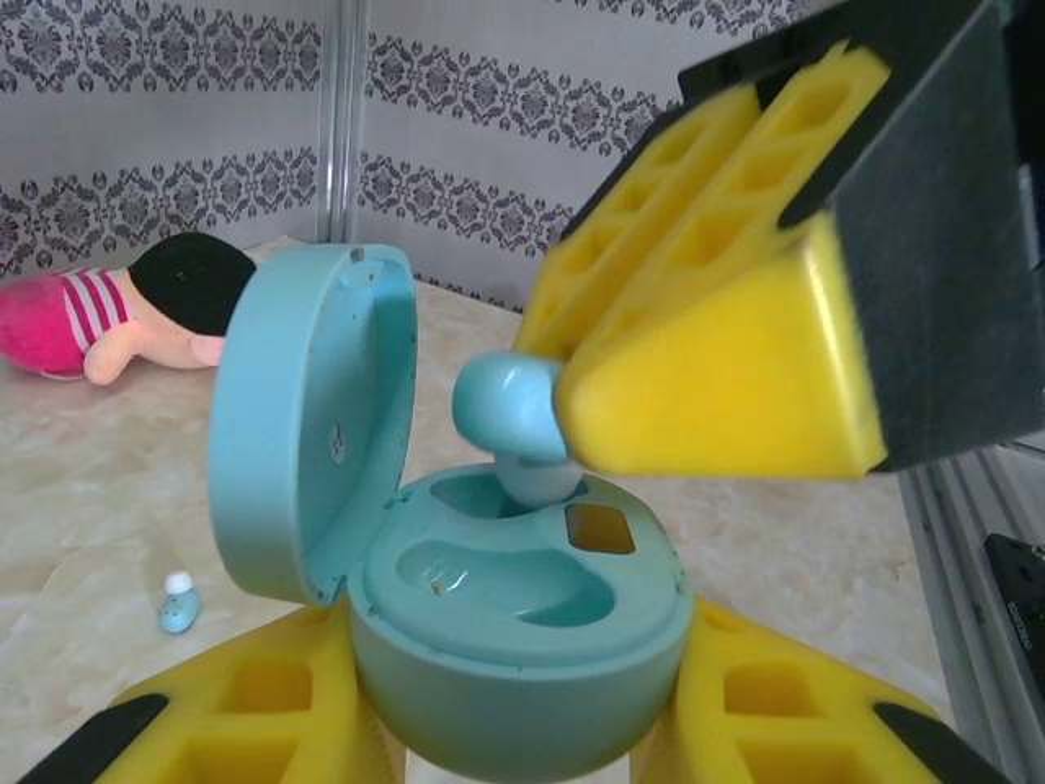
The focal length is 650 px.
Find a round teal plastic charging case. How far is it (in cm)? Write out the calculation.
Location: (520, 636)
Endpoints: (231, 327), (634, 743)
Size in the image = √((634 − 231)² + (743 − 327)²) = 579 px
True size ≈ 5.7 cm
Depth = focal length × true size / size in the image = 650 × 5.7 / 579 = 6.4 cm
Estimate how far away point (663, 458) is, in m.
0.082
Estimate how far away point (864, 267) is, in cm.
6.9
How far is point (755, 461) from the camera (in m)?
0.079
